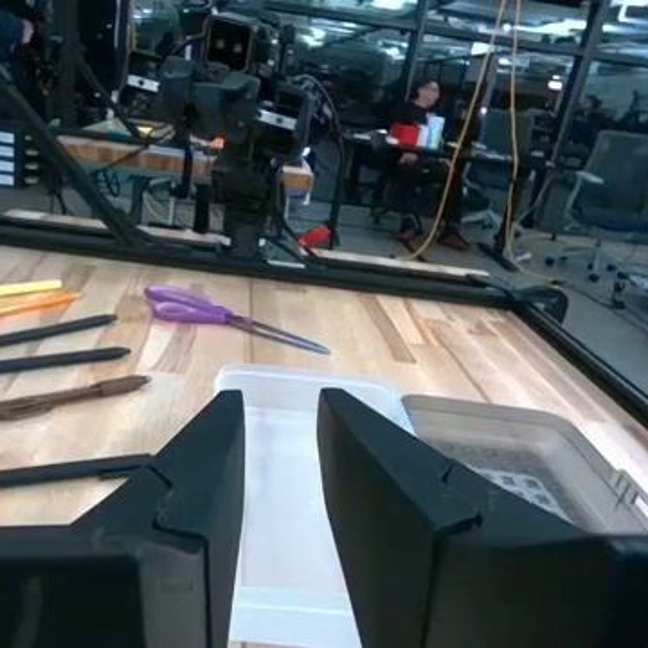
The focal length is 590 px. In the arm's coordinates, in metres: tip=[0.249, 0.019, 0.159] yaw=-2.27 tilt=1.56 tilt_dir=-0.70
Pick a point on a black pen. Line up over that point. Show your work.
Black pen: at (35, 476)
Where the gripper would land: below the image
Gap right in the image ≈ -0.115 m
Gap up in the image ≈ 0.186 m
Image right, in the arm's axes = (cos(yaw), sin(yaw)) = (cos(-2.27), sin(-2.27)) = (-0.644, -0.765)
Image up, in the arm's axes = (-sin(yaw), cos(yaw)) = (0.765, -0.644)
Move = gap right × image right + gap up × image up = -0.115 × (-0.644, -0.765) + 0.186 × (0.765, -0.644) = (0.216, -0.032) m
Goal = tip + move = (0.249, 0.019) + (0.216, -0.032) = (0.465, -0.013) m
Distance to move = √(0.216² + (-0.032)²) = 0.218 m
Lined up already (within 0.02 m)? 0.218 ≥ 0.02, so no
